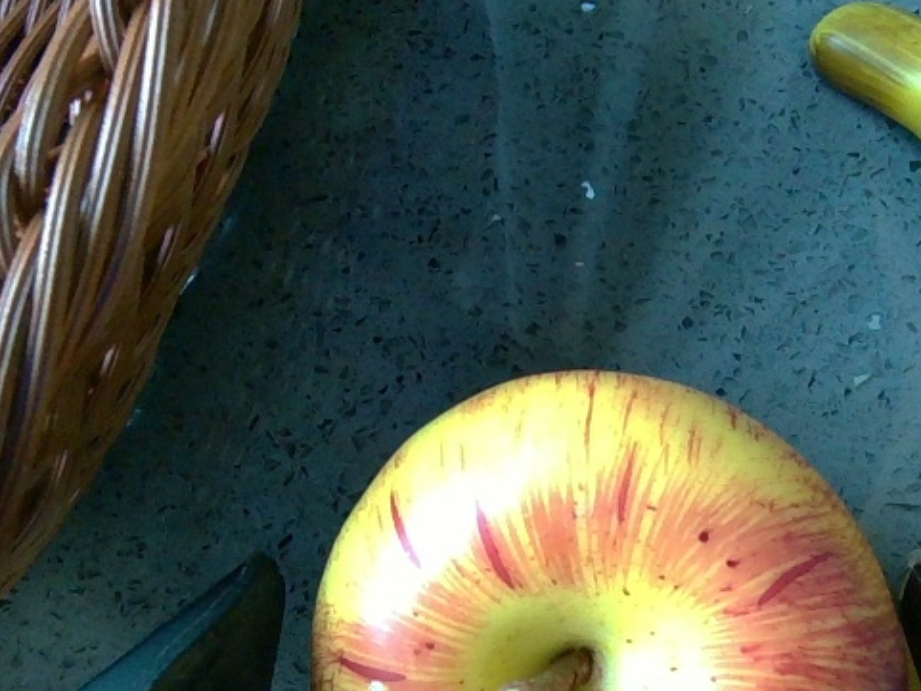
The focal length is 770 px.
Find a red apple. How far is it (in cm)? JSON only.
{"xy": [613, 521], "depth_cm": 7.7}
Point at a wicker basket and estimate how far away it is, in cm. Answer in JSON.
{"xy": [89, 94], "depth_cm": 8.1}
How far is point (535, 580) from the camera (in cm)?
7.8
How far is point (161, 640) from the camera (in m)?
0.079
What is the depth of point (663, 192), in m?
0.155
